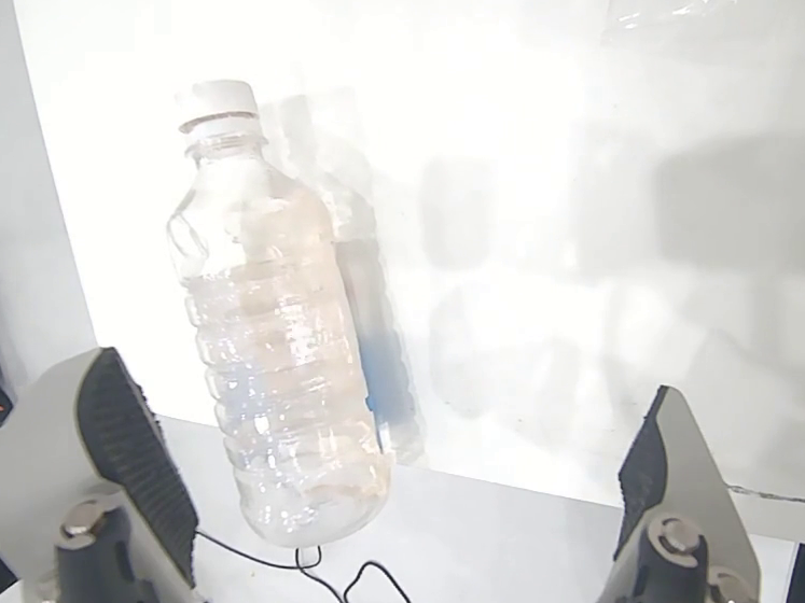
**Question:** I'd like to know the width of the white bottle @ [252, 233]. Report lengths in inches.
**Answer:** I'd put it at 2.3 inches.

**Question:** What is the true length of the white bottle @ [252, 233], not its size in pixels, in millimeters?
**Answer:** I make the white bottle @ [252, 233] about 180 millimeters.

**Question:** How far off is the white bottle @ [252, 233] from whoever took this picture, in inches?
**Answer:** Approximately 7.4 inches.

